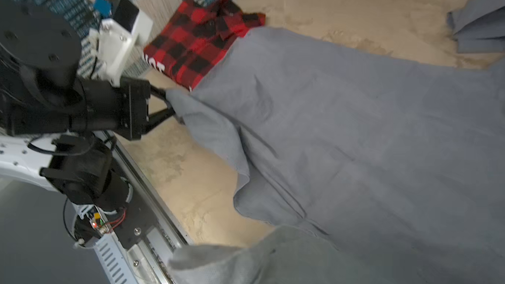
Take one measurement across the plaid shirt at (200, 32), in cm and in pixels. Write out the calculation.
True size ~ 24.8 cm
Endpoints: (159, 70), (233, 3)
Size in the image = sqrt((233 - 159)**2 + (70 - 3)**2) = 100 px
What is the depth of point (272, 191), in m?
0.405
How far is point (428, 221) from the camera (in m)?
0.325
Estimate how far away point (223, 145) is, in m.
0.385
